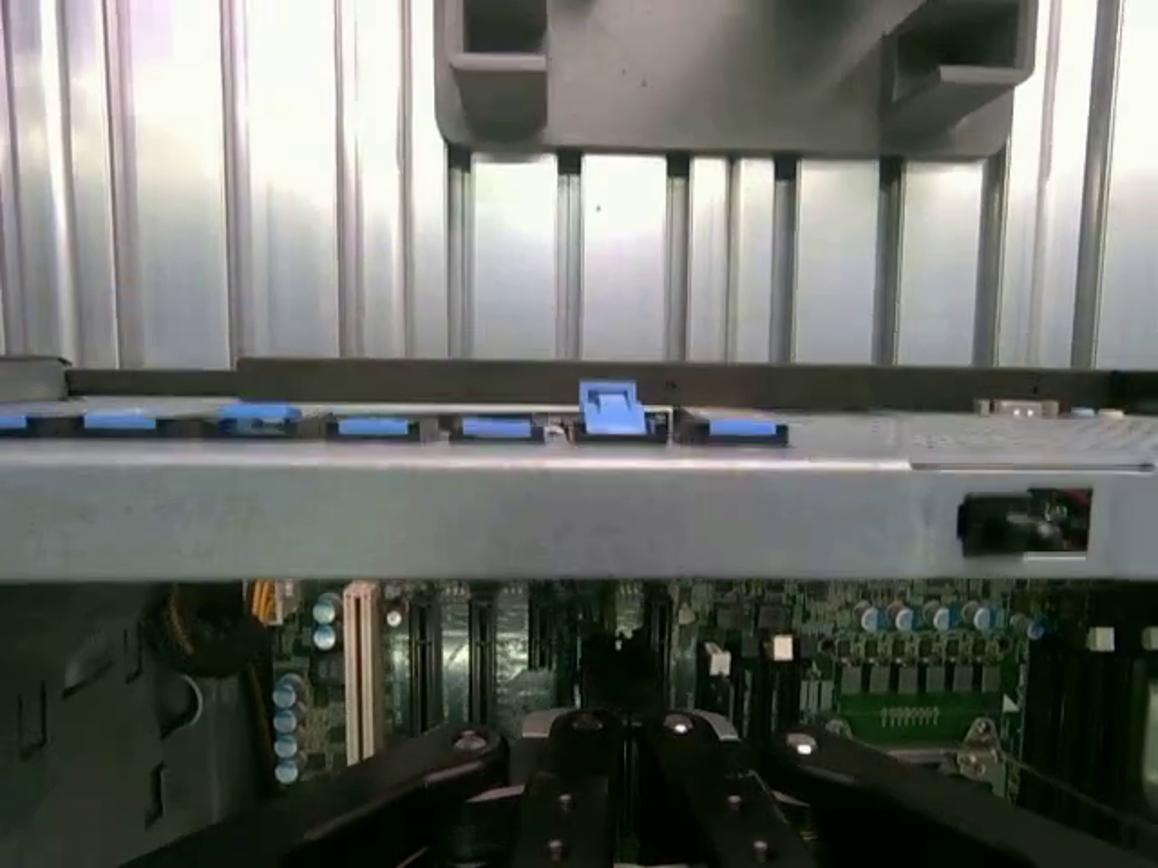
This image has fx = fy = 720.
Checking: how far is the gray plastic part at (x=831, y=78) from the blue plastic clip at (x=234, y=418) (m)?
0.237 metres
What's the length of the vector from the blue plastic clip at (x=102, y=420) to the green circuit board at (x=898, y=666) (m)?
0.256 metres
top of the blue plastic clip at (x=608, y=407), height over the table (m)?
0.141 metres
